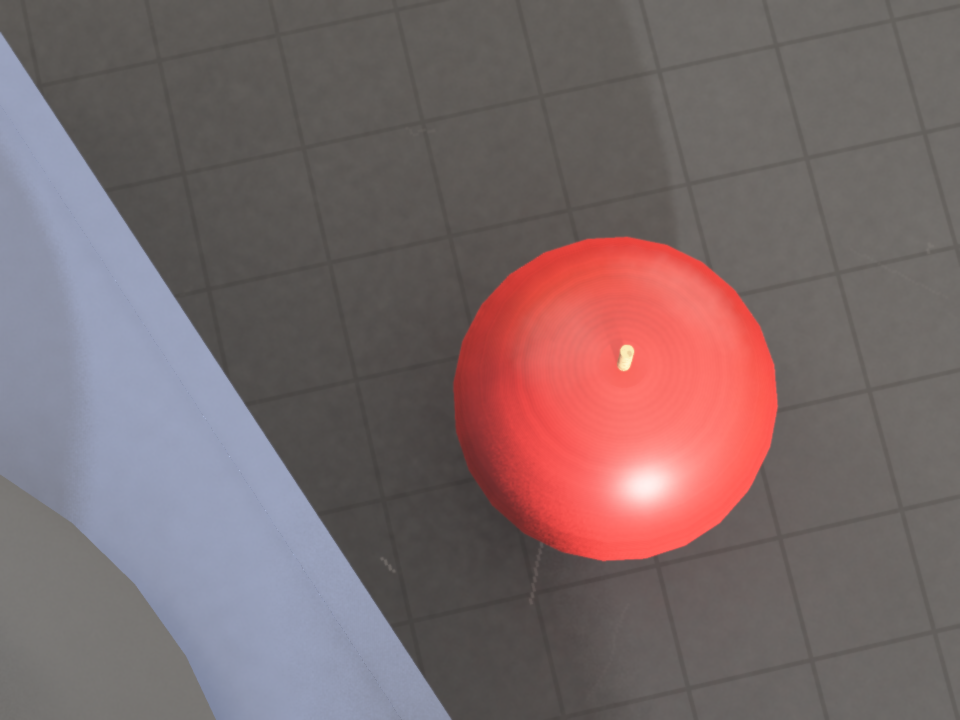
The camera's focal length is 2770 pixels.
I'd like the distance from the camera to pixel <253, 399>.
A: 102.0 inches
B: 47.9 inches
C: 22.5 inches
C

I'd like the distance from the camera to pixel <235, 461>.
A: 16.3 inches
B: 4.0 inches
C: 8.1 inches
A

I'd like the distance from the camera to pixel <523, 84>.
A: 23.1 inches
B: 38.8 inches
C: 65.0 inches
A

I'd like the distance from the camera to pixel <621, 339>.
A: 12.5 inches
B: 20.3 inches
B

